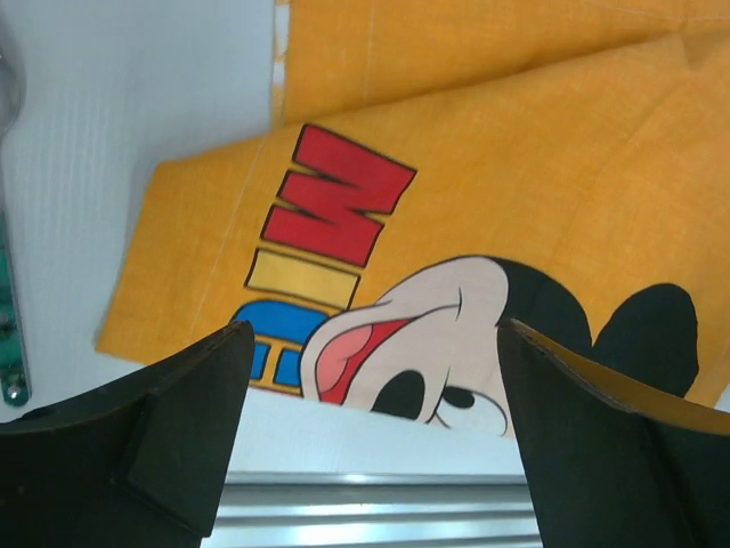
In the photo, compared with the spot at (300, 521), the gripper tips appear higher.
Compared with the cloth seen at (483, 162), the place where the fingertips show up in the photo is lower.
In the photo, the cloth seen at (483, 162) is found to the right of the gripper.
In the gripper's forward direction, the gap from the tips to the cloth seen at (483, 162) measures 16.9 centimetres.
